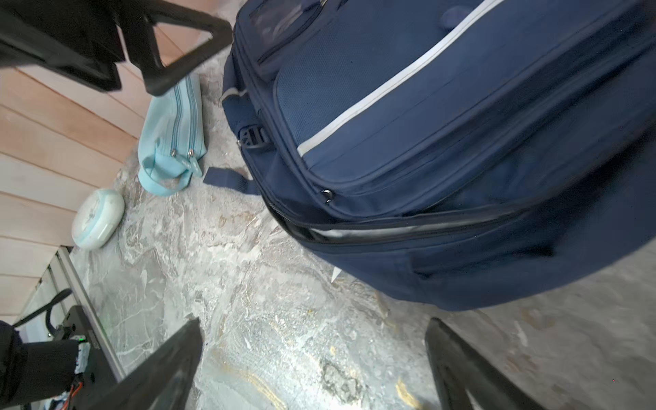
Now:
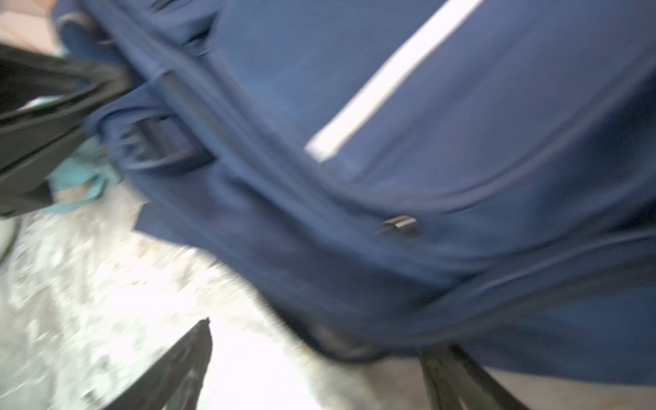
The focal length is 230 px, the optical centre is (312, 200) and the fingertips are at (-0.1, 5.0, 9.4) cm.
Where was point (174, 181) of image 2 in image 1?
[257, 156]
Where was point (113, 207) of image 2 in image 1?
[198, 194]
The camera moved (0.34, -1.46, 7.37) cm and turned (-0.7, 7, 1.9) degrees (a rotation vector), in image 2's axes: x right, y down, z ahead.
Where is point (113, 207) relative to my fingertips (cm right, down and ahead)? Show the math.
Match in image 1: (198, 194)
Lens distortion: small
Corrected for the turn = (198, 194) rotated by (0.7, -7, -1.9) degrees = (160, 195)
Parallax in x = 160 - 113 = 47 px
Pixels from centre = 160 - 312 = -152 px
Depth = (focal length · move right - pixels from centre · move ahead) / parallax = (230 · 0.34 - (-152) · 7.37) / 47 = (78.2 - (-1120.24)) / 47 = 1198.44 / 47 = 25.5 cm
Right of the camera = (x - centre x) · depth / focal length = (113 - 312) · 25.5 / 230 = -22.1 cm
Down from the camera = (y - centre y) · depth / focal length = (207 - 200) · 25.5 / 230 = 0.8 cm
From the fingertips = (right, down, depth) - fingertips = (-22.1, 0.8, 25.5) - (-0.1, 5.0, 9.4) = (-22.0, -4.2, 16.1) cm
Between the fingers? no
